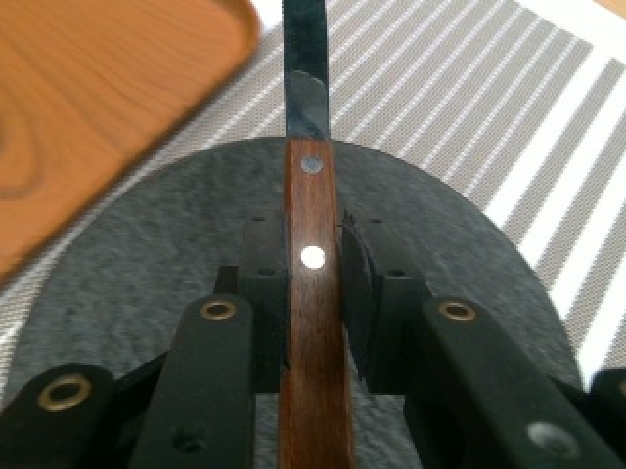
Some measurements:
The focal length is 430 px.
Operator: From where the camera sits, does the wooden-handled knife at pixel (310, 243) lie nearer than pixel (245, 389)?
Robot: no
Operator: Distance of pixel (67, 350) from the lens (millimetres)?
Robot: about 145 millimetres
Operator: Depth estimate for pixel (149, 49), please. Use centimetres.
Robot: about 21.6 centimetres
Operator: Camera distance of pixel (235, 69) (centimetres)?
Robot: about 21.1 centimetres
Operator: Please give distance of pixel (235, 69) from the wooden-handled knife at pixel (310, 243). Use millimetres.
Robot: about 145 millimetres
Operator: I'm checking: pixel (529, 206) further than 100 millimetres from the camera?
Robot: yes
